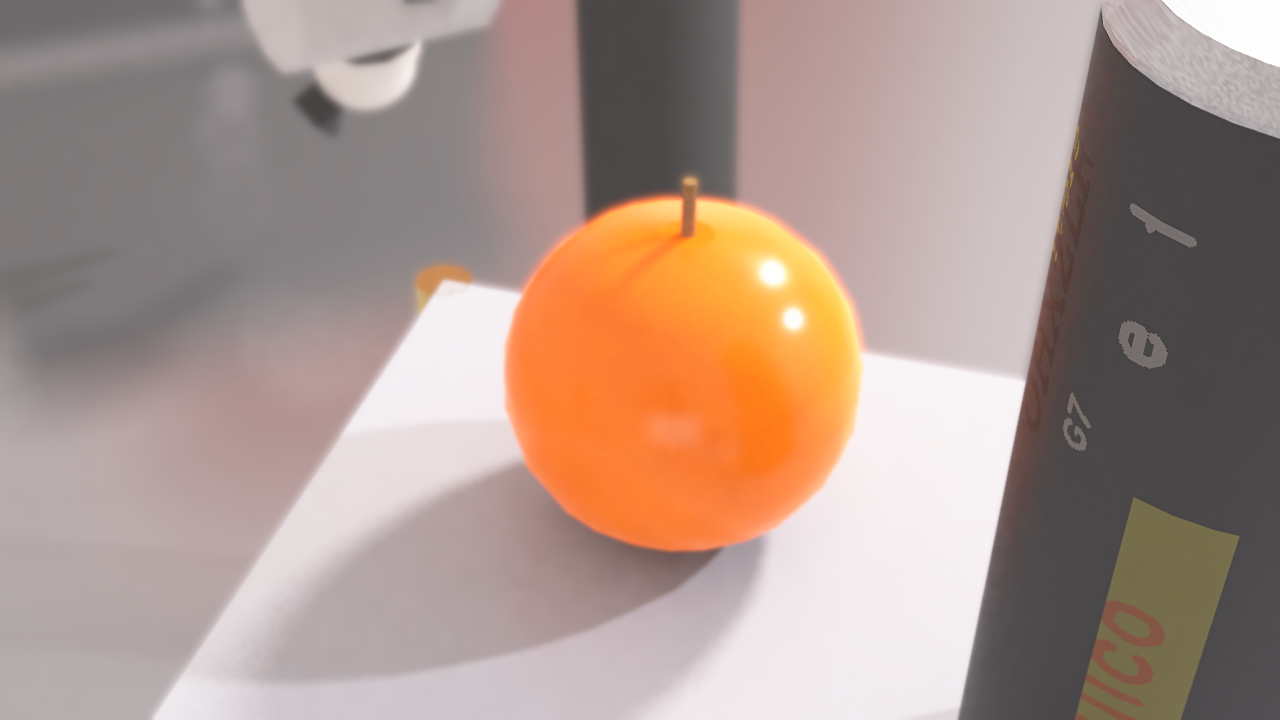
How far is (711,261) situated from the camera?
0.27 m

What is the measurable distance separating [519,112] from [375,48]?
63.5 centimetres

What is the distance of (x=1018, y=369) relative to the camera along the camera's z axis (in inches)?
44.77

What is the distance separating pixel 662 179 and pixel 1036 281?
1.882 ft

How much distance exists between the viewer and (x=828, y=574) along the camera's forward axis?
0.953 feet

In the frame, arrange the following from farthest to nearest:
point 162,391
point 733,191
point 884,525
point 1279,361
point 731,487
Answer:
1. point 162,391
2. point 733,191
3. point 884,525
4. point 731,487
5. point 1279,361

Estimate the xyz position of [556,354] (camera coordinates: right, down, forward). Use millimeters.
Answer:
(-14, -1, 266)

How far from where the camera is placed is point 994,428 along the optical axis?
0.32 metres

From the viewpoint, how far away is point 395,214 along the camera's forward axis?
1.28 metres

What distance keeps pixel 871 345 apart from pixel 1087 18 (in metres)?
0.61

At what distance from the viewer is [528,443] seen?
27.6cm

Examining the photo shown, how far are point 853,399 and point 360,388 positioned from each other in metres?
0.86

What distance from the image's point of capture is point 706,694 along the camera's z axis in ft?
0.88

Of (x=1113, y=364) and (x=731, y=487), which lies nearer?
(x=1113, y=364)

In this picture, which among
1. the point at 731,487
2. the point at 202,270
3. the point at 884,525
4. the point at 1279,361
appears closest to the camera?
the point at 1279,361

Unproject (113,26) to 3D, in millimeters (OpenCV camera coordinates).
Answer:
(-495, -313, 1541)

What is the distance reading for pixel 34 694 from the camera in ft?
2.91

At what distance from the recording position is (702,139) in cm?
72.3

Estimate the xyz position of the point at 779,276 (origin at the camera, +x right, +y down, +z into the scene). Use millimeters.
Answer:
(23, -14, 268)

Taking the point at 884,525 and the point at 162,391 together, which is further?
the point at 162,391

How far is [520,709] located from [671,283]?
0.07 metres

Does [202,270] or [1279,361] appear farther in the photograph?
[202,270]

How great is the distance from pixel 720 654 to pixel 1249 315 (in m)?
0.13
